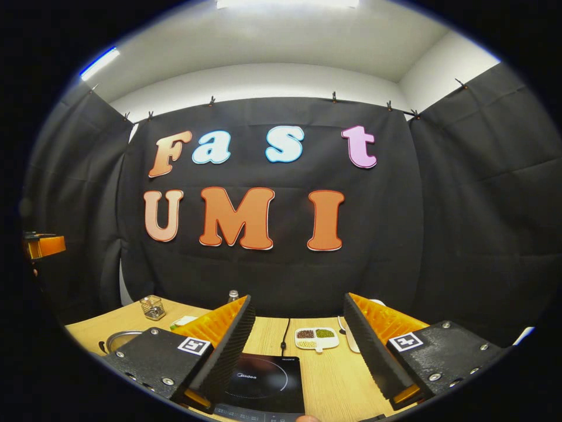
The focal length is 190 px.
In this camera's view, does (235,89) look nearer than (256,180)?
No

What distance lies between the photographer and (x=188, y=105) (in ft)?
3.625

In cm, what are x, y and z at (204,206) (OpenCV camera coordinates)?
(-37.1, -2.5, 84.7)

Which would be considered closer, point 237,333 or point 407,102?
point 237,333

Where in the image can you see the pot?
(120, 339)

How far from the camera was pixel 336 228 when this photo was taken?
31.59 inches

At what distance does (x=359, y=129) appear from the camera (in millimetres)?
866

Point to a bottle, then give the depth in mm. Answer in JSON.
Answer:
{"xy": [233, 295], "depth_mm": 568}

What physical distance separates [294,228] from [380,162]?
23.14 inches

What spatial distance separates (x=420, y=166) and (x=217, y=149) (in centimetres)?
112.1

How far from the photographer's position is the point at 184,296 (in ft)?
2.617

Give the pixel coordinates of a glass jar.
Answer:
[153, 306]

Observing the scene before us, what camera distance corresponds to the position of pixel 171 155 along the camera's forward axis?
900mm

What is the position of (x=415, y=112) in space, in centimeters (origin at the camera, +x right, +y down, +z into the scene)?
(90.0, -78.1, 85.3)

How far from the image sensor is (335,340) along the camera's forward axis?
0.473 meters

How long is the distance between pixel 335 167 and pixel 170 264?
3.298 ft

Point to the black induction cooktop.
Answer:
(265, 381)

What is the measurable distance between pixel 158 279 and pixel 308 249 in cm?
84.9

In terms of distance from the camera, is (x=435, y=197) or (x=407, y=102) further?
(x=407, y=102)

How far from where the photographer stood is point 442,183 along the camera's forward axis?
2.230 ft

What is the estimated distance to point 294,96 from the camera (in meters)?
1.089
